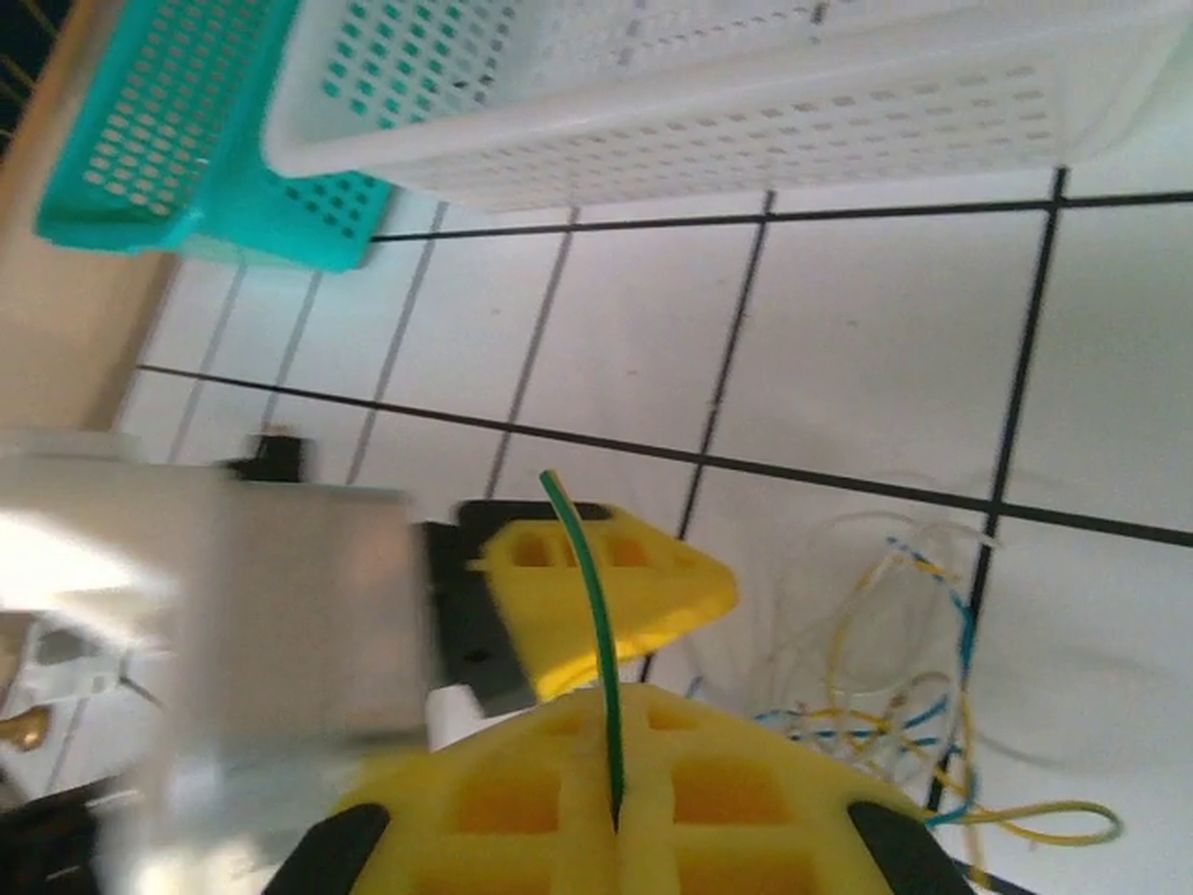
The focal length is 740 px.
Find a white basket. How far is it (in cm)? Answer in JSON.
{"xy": [541, 125], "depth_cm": 21.7}
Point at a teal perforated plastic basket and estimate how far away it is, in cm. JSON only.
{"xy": [163, 168], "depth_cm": 51.5}
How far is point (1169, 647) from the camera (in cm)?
18.6
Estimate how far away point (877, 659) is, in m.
0.224
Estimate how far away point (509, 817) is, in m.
0.072
